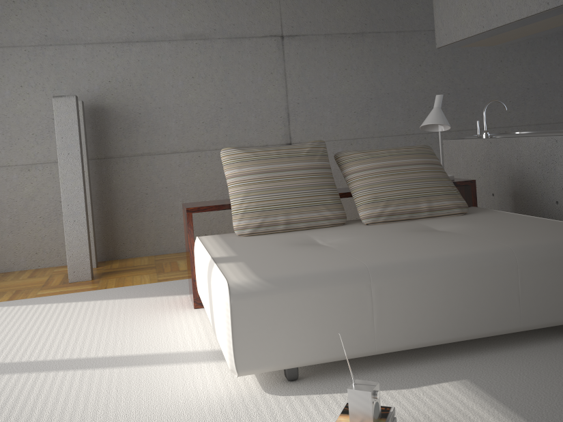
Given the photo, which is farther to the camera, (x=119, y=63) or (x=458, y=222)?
(x=119, y=63)

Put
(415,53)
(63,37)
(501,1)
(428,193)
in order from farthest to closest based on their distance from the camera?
(415,53) > (63,37) > (501,1) > (428,193)

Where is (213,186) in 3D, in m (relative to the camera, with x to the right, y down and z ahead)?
(-0.75, -0.27, 6.65)

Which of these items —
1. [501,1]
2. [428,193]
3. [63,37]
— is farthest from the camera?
[63,37]

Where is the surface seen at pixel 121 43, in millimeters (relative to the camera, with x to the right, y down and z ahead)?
(-1708, -1778, 6279)

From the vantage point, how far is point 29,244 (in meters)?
6.27

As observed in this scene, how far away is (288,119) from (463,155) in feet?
6.47

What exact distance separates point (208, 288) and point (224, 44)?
12.8ft

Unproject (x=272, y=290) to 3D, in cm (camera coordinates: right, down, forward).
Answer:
(-4, 36, 277)

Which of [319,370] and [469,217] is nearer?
[319,370]

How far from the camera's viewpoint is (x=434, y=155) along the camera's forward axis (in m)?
4.56

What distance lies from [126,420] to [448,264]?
1634 mm

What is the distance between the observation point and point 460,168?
5970 mm

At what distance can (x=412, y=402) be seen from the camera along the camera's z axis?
261 centimetres

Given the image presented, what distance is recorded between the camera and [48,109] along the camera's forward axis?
20.3 ft

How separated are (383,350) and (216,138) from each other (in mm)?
4140

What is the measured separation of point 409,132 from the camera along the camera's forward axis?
7124 millimetres

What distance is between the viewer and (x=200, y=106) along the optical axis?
21.4 feet

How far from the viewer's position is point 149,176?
21.3ft

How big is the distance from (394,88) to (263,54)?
1.61m

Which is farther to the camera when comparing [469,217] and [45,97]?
[45,97]

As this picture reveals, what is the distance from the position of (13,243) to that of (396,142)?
172 inches

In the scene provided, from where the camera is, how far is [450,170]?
243 inches
